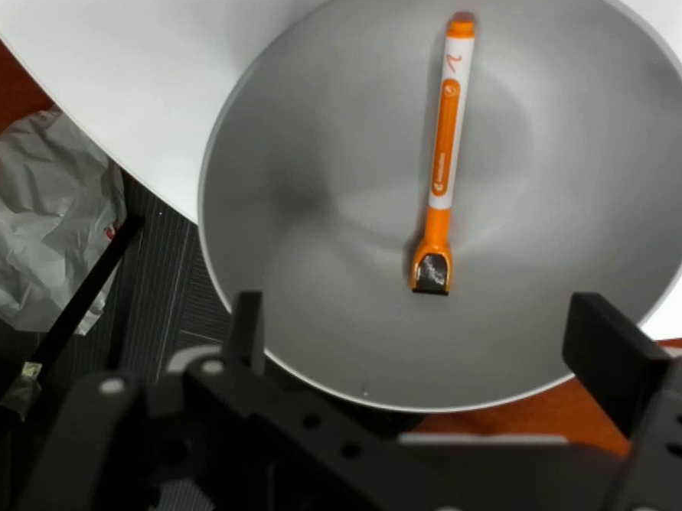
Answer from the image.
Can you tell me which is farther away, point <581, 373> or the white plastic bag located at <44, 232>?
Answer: Looks like the white plastic bag located at <44, 232>.
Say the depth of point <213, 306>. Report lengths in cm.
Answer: About 128 centimeters.
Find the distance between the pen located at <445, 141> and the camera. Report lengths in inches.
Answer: Estimated at 9 inches.
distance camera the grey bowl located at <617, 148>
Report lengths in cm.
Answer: Its depth is about 22 centimeters.
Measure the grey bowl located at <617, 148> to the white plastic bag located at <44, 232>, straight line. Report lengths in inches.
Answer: They're about 34 inches apart.
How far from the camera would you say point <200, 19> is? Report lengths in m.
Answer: It's roughly 0.22 meters from the lens.
